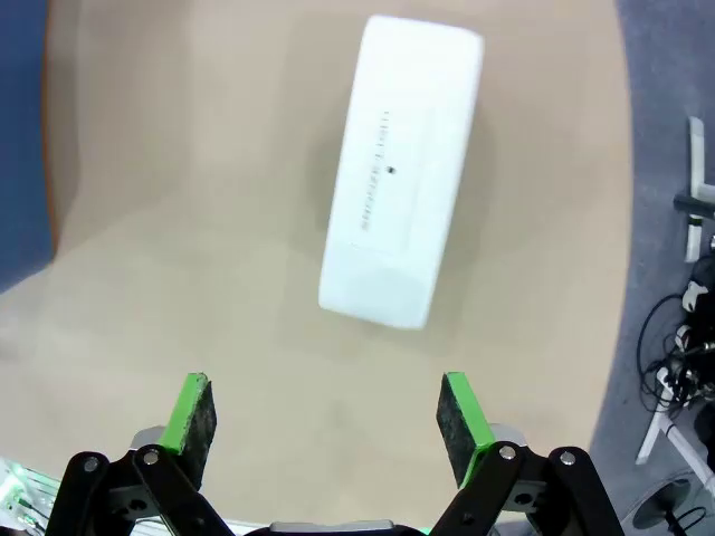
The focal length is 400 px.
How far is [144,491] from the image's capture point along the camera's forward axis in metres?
0.083

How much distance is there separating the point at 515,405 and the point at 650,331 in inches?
38.15

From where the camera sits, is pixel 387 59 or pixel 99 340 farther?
pixel 99 340

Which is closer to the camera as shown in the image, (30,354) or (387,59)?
(387,59)

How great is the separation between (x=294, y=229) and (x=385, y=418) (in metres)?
0.143

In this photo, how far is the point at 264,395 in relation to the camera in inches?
10.64

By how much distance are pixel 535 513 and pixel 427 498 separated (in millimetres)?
233

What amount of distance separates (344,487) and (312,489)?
2.7 cm

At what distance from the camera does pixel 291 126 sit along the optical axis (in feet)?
0.717

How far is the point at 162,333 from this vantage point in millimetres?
261

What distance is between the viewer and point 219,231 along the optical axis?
0.238 m

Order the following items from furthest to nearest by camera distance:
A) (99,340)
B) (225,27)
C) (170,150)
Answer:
(99,340) → (170,150) → (225,27)

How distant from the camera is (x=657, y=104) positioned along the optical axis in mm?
738

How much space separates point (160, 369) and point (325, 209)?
17.2cm

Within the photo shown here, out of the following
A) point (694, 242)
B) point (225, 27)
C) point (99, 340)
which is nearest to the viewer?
point (225, 27)

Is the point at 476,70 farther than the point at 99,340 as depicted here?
No

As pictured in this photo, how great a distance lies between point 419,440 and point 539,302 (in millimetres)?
129

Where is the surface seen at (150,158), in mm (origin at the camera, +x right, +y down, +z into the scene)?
(-132, -75, 227)

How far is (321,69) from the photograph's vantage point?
208 millimetres

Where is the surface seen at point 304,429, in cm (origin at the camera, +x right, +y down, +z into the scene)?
(-3.9, 11.1, 27.7)

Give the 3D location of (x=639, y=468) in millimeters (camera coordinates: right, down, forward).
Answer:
(1004, 688, 1073)

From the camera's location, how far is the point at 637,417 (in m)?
1.006

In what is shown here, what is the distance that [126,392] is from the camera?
0.920 ft
